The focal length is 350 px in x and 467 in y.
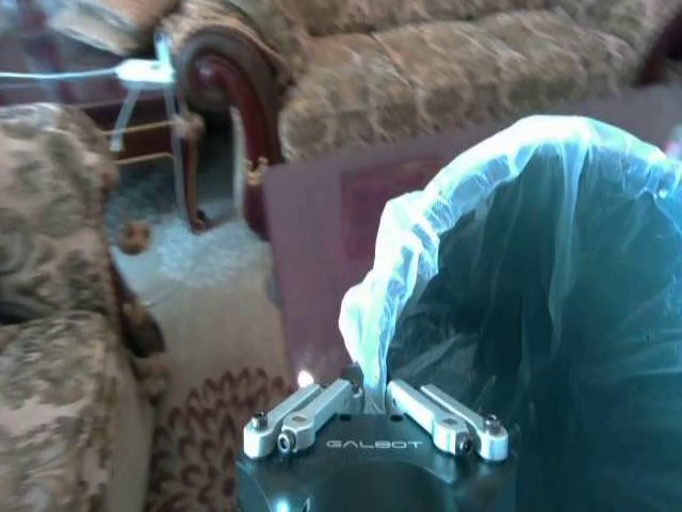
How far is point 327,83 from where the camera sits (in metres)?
1.283

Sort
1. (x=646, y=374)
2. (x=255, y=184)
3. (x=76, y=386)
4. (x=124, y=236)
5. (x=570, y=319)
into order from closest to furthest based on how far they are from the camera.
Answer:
(x=646, y=374)
(x=570, y=319)
(x=76, y=386)
(x=124, y=236)
(x=255, y=184)

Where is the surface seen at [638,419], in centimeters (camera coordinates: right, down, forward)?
(19.6, 8.2, 22.9)

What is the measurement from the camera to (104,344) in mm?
686

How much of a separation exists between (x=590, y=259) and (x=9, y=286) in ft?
3.103

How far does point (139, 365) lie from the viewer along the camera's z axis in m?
0.909

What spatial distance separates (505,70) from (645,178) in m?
1.355

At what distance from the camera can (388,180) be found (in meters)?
0.839

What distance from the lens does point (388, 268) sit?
0.546 ft

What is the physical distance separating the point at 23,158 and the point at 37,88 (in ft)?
2.468

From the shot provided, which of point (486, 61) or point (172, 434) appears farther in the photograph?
point (486, 61)

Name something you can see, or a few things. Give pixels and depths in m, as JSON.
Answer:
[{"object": "bag-lined trash bin", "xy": [533, 277], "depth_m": 0.248}]

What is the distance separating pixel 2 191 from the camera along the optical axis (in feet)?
2.129

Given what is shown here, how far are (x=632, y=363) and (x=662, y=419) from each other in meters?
0.028

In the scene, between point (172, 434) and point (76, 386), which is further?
point (172, 434)

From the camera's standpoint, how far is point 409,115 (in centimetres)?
132.1

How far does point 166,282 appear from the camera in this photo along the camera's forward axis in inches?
53.37

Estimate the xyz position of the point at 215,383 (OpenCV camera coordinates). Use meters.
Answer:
(-0.415, 0.304, 1.103)
